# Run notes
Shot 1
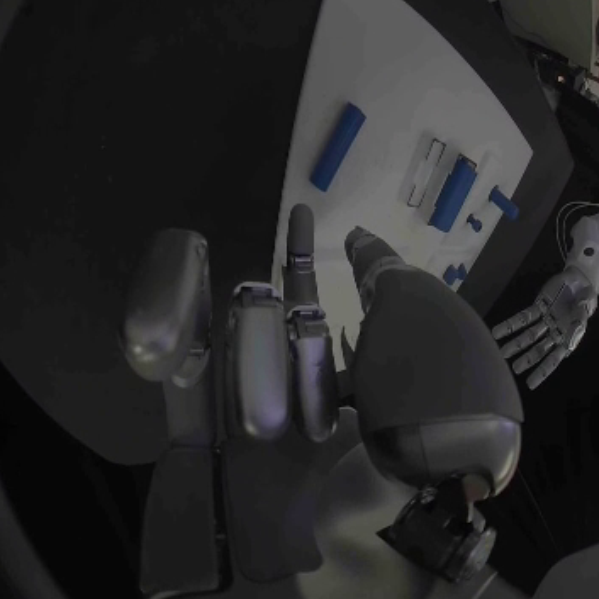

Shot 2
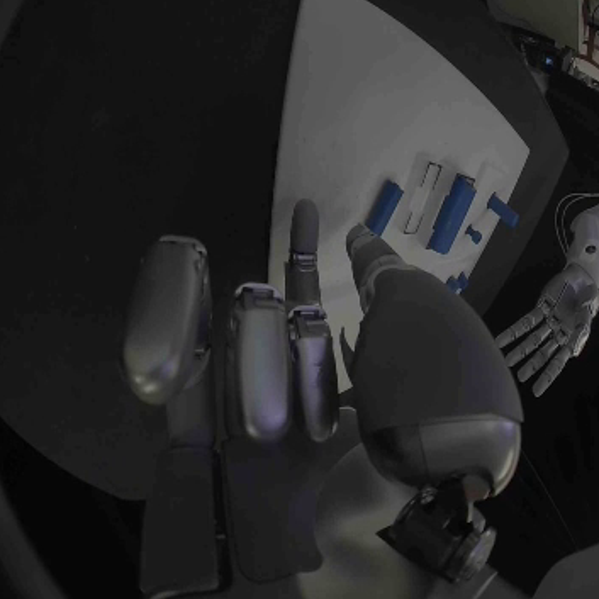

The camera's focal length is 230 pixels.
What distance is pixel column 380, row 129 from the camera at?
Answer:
around 5.3 inches
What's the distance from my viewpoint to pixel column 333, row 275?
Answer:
around 7.7 inches
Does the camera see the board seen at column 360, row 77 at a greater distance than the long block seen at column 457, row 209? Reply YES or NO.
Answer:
NO
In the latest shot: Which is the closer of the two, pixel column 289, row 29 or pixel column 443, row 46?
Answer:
pixel column 289, row 29
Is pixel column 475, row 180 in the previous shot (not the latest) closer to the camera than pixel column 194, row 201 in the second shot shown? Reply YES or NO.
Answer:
NO
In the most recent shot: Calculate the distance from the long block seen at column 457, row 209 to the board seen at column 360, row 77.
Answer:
around 5.2 inches
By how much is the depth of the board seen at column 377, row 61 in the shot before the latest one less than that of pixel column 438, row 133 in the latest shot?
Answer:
1.3 inches
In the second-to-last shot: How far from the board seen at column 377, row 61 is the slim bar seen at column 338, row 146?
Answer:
around 2.4 inches
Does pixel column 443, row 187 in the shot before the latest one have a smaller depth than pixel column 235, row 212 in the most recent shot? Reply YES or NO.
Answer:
NO
